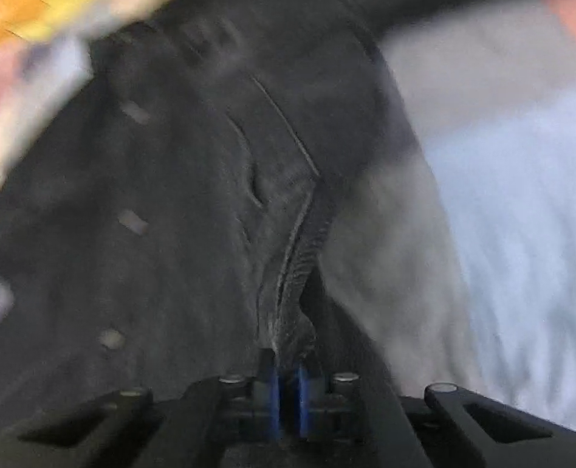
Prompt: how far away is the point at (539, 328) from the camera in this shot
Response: 200 mm

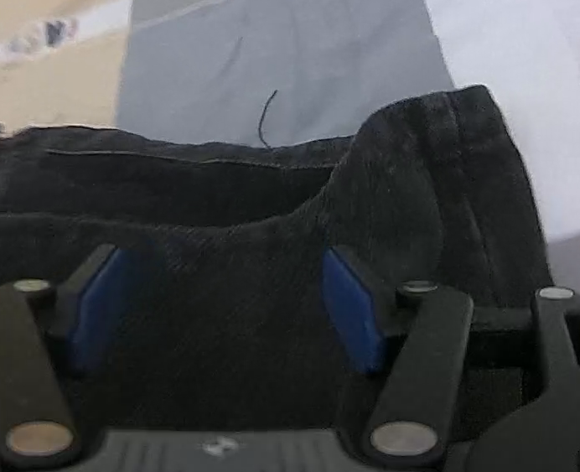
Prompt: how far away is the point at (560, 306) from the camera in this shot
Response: 91 mm

